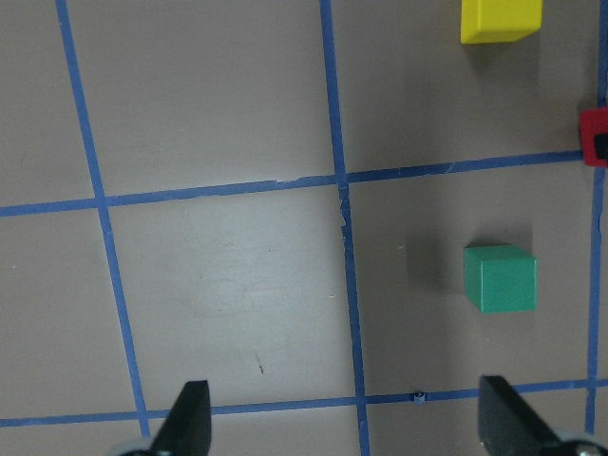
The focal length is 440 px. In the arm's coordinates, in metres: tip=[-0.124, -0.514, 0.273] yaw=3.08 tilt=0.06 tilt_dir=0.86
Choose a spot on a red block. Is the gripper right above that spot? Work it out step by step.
Red block: pixel (594, 119)
Spot straight below the gripper: (331, 242)
Gap right in the picture ≈ 0.227 m
Gap up in the picture ≈ 0.110 m
Picture right, in the arm's axes = (cos(yaw), sin(yaw)) = (cos(3.08), sin(3.08)) = (-0.998, 0.062)
Picture up, in the arm's axes = (-sin(yaw), cos(yaw)) = (-0.062, -0.998)
Move = gap right × picture right + gap up × picture up = 0.227 × (-0.998, 0.062) + 0.110 × (-0.062, -0.998) = (-0.233, -0.096) m
Goal = tip + move = (-0.124, -0.514) + (-0.233, -0.096) = (-0.357, -0.610) m
Distance to move = √((-0.233)² + (-0.096)²) = 0.252 m
Lined up (within 0.02 m)? 0.252 ≥ 0.02, so no
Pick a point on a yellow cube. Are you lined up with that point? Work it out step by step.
Yellow cube: pixel (490, 21)
Spot straight below the gripper: (331, 242)
Gap right in the picture ≈ 0.128 m
Gap up in the picture ≈ 0.186 m
Picture right, in the arm's axes = (cos(yaw), sin(yaw)) = (cos(3.08), sin(3.08)) = (-0.998, 0.062)
Picture up, in the arm's axes = (-sin(yaw), cos(yaw)) = (-0.062, -0.998)
Move = gap right × picture right + gap up × picture up = 0.128 × (-0.998, 0.062) + 0.186 × (-0.062, -0.998) = (-0.139, -0.178) m
Goal = tip + move = (-0.124, -0.514) + (-0.139, -0.178) = (-0.263, -0.692) m
Distance to move = √((-0.139)² + (-0.178)²) = 0.226 m
Lined up (within 0.02 m)? 0.226 ≥ 0.02, so no
